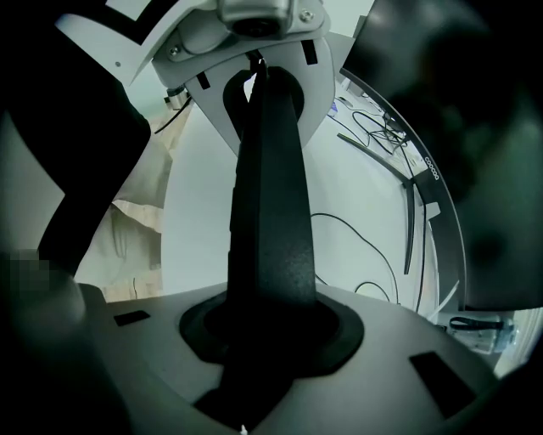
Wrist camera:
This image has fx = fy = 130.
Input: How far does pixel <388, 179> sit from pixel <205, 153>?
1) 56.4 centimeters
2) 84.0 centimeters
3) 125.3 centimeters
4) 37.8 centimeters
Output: 4
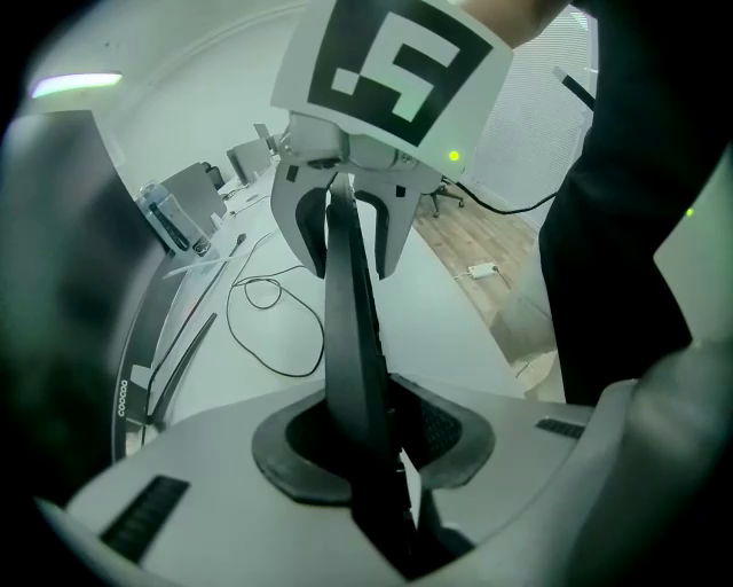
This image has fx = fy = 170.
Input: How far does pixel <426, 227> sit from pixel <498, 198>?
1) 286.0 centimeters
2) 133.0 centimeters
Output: 2
